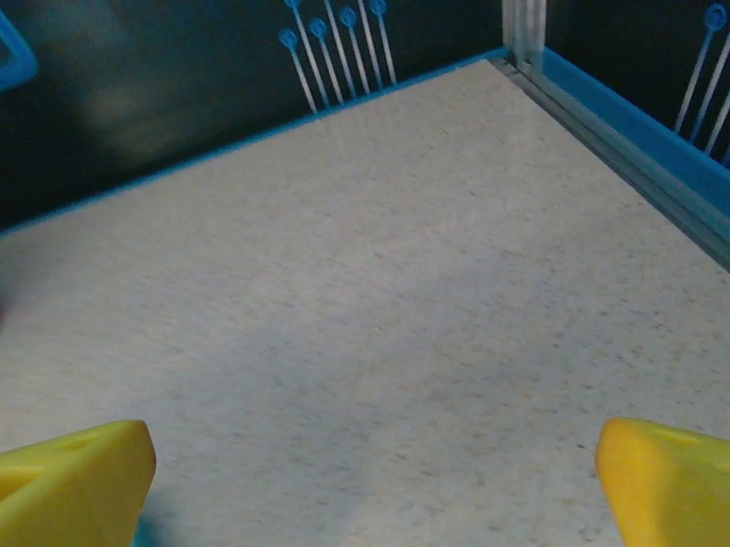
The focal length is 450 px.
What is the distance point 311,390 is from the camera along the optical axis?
0.31 meters

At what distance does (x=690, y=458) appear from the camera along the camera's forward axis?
0.07m

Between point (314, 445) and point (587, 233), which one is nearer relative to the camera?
point (314, 445)

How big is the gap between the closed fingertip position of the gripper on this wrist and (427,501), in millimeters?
184

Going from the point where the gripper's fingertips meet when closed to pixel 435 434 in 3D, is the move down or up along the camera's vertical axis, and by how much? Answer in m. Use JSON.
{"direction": "down", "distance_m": 0.061}

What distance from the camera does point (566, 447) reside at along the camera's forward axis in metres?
0.25

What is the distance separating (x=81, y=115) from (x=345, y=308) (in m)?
0.42

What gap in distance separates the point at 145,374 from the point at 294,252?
160mm

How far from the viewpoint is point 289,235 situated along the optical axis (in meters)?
0.42

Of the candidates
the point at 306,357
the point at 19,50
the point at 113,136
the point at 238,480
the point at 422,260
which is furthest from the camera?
the point at 113,136

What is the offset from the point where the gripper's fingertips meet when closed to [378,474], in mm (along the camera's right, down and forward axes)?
(5, 83, 172)

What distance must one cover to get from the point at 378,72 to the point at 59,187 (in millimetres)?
437

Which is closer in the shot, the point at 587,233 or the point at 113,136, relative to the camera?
the point at 587,233

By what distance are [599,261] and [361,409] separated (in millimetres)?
200

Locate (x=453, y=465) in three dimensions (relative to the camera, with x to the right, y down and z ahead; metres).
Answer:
(0.050, 0.109, 0.258)

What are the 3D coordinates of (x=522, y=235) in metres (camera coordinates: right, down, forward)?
(0.124, -0.034, 0.354)

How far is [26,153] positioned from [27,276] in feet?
0.52

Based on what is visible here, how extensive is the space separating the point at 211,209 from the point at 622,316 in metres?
0.40

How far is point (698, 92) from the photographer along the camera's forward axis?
0.36m

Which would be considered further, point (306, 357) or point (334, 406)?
point (306, 357)

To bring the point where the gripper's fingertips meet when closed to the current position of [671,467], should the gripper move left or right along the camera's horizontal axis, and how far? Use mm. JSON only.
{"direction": "right", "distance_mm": 48}

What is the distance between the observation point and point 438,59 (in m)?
0.57

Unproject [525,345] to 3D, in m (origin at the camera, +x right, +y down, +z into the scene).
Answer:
(0.105, 0.045, 0.294)

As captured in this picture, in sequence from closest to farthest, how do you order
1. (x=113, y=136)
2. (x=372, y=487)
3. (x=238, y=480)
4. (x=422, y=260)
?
(x=372, y=487) → (x=238, y=480) → (x=422, y=260) → (x=113, y=136)

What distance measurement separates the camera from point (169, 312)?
39.7 centimetres

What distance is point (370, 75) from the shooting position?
1.865 ft

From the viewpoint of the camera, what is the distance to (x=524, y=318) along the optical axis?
307 millimetres
